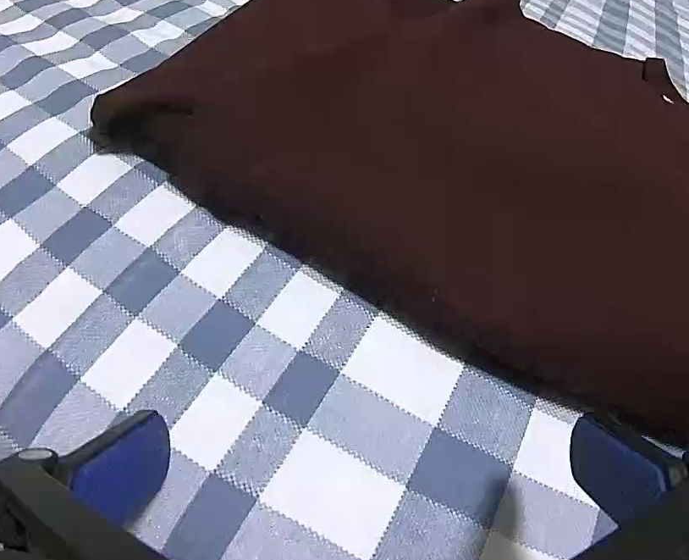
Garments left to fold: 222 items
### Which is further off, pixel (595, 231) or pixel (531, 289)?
pixel (595, 231)

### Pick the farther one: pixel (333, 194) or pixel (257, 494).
pixel (333, 194)

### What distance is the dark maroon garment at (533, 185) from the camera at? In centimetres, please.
24.7

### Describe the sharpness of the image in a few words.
Slightly soft and grainy

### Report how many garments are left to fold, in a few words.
222 items

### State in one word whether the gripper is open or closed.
Open

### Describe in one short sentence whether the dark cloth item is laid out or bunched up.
The dark cloth item is laid out mostly flat.

